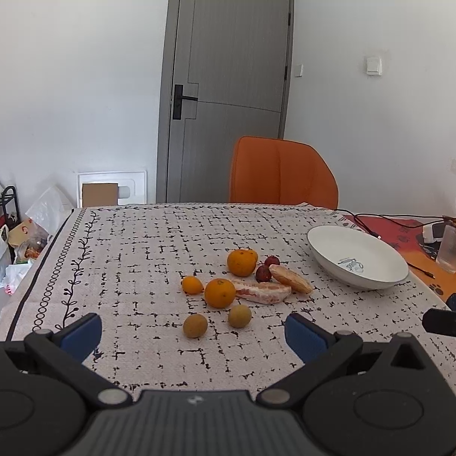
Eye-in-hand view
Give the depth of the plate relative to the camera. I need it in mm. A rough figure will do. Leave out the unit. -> 476
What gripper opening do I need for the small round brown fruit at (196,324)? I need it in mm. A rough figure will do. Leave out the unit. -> 26
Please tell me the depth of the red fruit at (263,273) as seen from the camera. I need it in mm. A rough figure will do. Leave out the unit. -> 397
